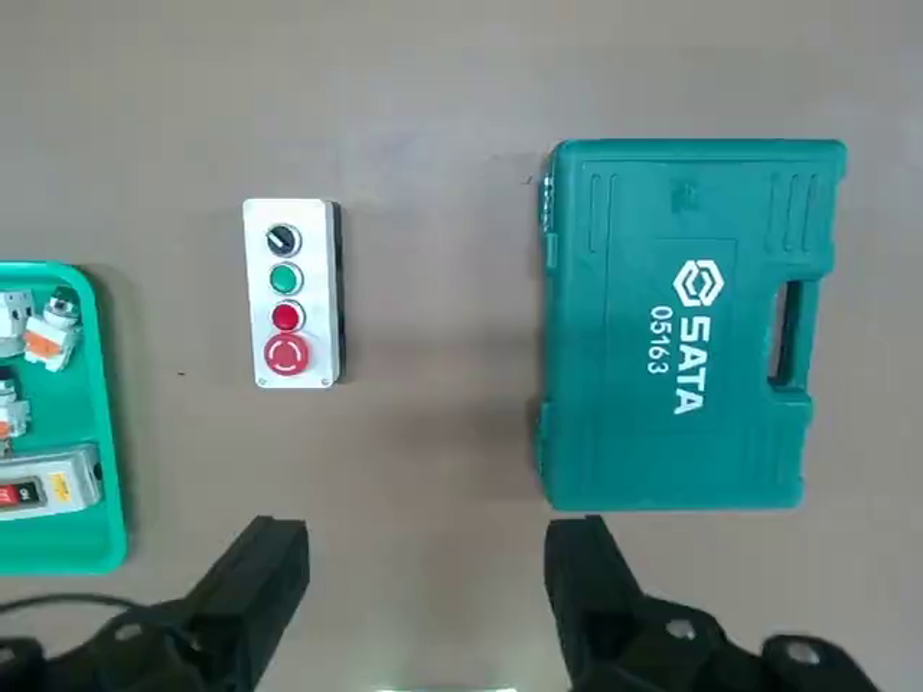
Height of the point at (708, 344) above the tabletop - 7.2cm
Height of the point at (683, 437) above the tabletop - 7.3cm
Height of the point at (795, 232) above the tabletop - 7.0cm
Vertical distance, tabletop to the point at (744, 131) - 0.0cm
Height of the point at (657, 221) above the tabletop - 7.2cm
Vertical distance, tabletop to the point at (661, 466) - 7.3cm
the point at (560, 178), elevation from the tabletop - 6.1cm
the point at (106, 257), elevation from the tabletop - 0.0cm
